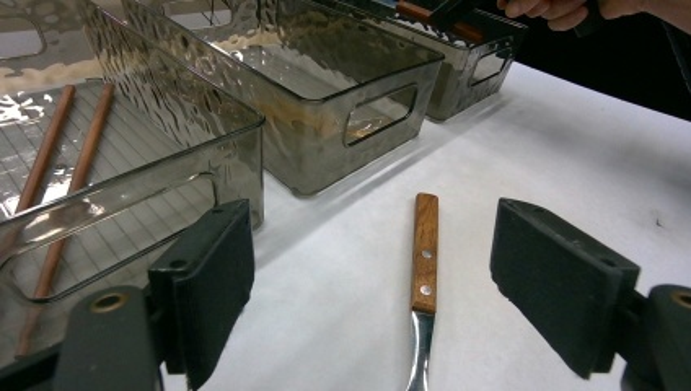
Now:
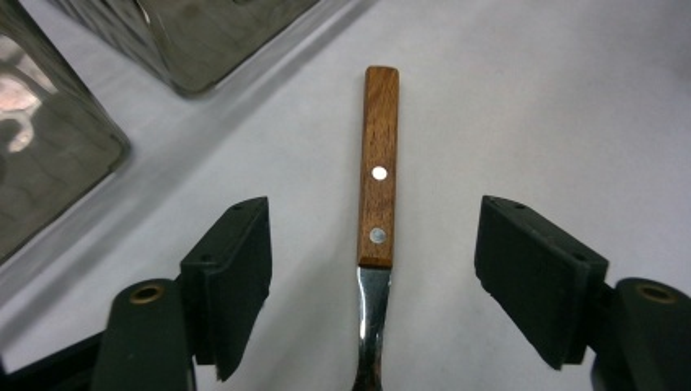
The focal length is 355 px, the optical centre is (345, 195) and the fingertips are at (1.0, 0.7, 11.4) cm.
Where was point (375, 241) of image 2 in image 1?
[424, 293]
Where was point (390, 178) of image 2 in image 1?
[433, 258]
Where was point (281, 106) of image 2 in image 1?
[359, 210]
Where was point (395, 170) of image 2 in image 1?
[437, 254]
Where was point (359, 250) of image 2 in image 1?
[413, 298]
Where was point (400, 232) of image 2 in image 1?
[440, 297]
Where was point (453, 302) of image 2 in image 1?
[480, 348]
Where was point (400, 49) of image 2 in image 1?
[438, 186]
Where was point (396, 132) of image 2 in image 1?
[437, 235]
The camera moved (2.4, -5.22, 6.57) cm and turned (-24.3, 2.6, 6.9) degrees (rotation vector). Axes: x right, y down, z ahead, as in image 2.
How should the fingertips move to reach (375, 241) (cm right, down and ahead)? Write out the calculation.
Match in image 1: (424, 293)
Lens distortion: small
Without the rotation = (424, 293) rotated by (24.3, -2.6, -6.9) degrees = (408, 131)
Disparity in y = 131 - 241 = -110 px
Pixels from centre = 131 - 195 = -64 px
Depth = (focal length * move down - pixels from centre * move ahead) / disparity = (355 * (-5.22) - (-64) * 6.57) / (-110) = (-1853.1 - (-420.48)) / (-110) = -1432.62 / (-110) = 13.0 cm
Right of the camera = (x - centre x) * depth / focal length = (375 - 345) * 13.0 / 355 = 1.1 cm
Down from the camera = (y - centre y) * depth / focal length = (241 - 195) * 13.0 / 355 = 1.7 cm
From the fingertips = (right, down, depth) - fingertips = (1.1, 1.7, 13.0) - (1.0, 0.7, 11.4) = (0.1, 1.0, 1.6) cm
Between the fingers? maybe
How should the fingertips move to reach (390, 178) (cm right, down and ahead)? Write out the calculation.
Match in image 1: (433, 258)
Lens distortion: small
Without the rotation = (433, 258) rotated by (24.3, -2.6, -6.9) degrees = (415, 95)
Disparity in y = 95 - 178 = -83 px
Pixels from centre = 95 - 195 = -100 px
Depth = (focal length * move down - pixels from centre * move ahead) / disparity = (355 * (-5.22) - (-100) * 6.57) / (-83) = (-1853.1 - (-657)) / (-83) = -1196.1 / (-83) = 14.4 cm
Right of the camera = (x - centre x) * depth / focal length = (390 - 345) * 14.4 / 355 = 1.8 cm
Down from the camera = (y - centre y) * depth / focal length = (178 - 195) * 14.4 / 355 = -0.7 cm
From the fingertips = (right, down, depth) - fingertips = (1.8, -0.7, 14.4) - (1.0, 0.7, 11.4) = (0.8, -1.4, 3.0) cm
Between the fingers? no
